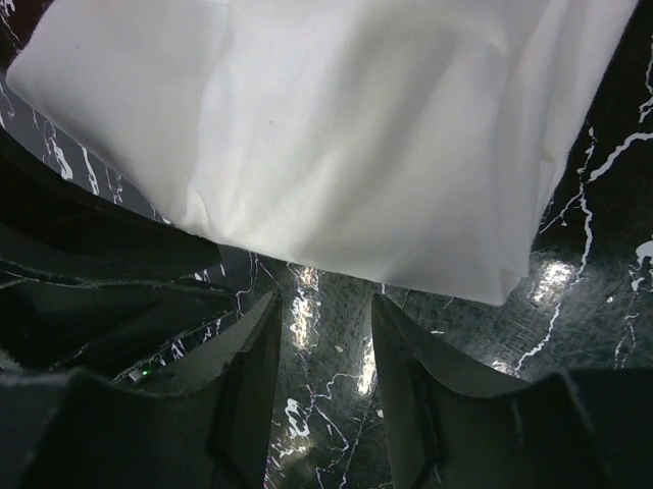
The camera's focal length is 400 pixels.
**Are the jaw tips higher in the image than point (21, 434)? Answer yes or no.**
Yes.

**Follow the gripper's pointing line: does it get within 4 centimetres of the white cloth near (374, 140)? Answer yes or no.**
No.

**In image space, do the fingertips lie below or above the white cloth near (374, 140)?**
Below.

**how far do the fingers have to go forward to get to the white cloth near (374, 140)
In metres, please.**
Roughly 0.011 metres.

